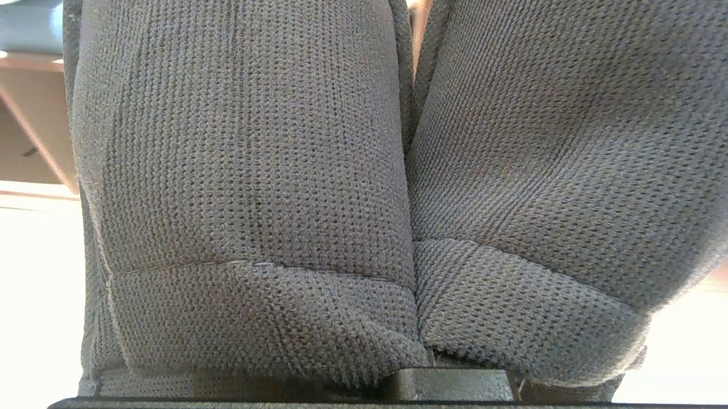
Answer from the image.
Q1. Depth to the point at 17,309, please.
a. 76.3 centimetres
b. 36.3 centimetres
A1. a. 76.3 centimetres

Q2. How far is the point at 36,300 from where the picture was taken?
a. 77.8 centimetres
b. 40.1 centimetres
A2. a. 77.8 centimetres

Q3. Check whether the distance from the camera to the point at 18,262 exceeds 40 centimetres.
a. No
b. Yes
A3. b. Yes

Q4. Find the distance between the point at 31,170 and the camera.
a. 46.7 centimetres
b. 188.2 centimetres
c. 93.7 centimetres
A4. c. 93.7 centimetres

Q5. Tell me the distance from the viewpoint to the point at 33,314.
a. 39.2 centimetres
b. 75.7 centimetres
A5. b. 75.7 centimetres

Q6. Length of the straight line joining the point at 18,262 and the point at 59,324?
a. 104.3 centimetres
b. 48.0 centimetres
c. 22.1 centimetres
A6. c. 22.1 centimetres

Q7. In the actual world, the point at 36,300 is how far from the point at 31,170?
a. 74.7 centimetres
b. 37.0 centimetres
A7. b. 37.0 centimetres

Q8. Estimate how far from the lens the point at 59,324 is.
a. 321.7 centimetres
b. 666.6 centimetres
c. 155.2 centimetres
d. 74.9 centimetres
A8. d. 74.9 centimetres

